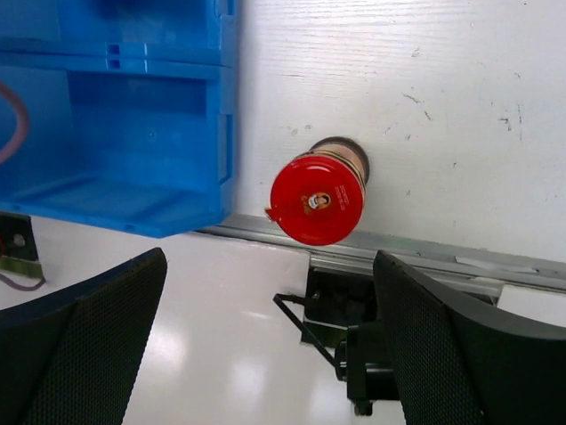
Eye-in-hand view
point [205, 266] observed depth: 44.8 centimetres.
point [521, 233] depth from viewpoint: 33.9 centimetres.
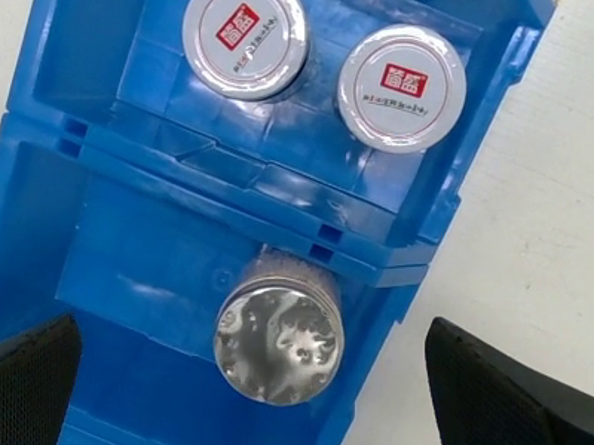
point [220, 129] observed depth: 38.8 centimetres.
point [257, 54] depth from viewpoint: 28.5 centimetres.
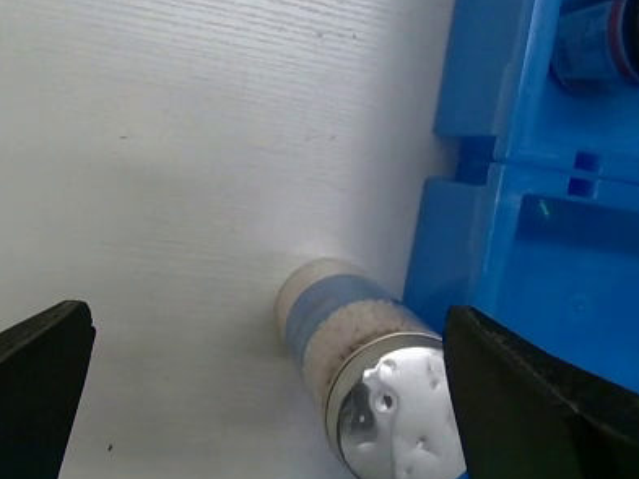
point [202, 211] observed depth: 34.3 centimetres.
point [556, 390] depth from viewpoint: 9.3 centimetres.
